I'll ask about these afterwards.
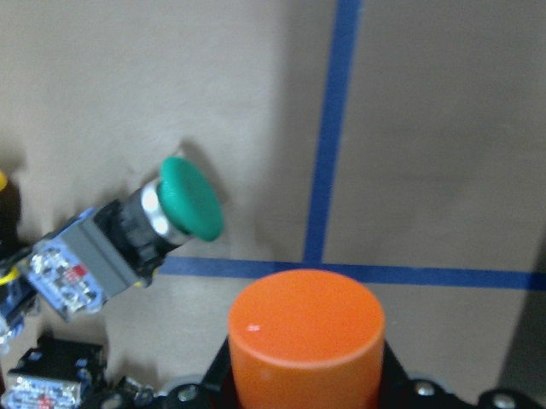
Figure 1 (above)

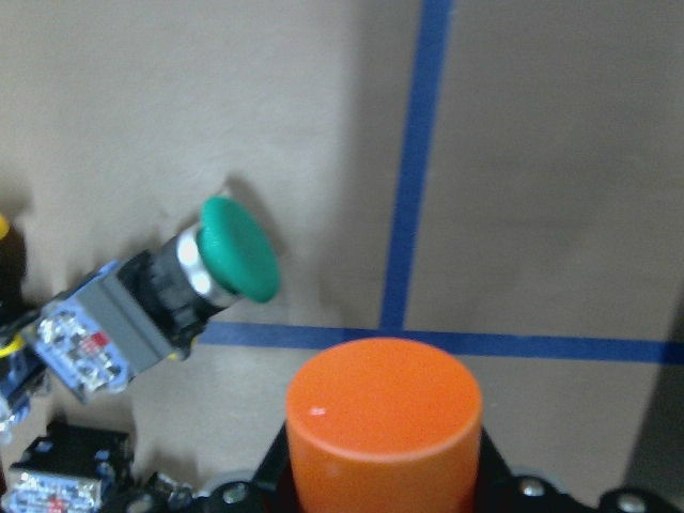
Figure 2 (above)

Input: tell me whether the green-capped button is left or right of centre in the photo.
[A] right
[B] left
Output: [B]
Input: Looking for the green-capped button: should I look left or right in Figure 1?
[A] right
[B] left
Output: [B]
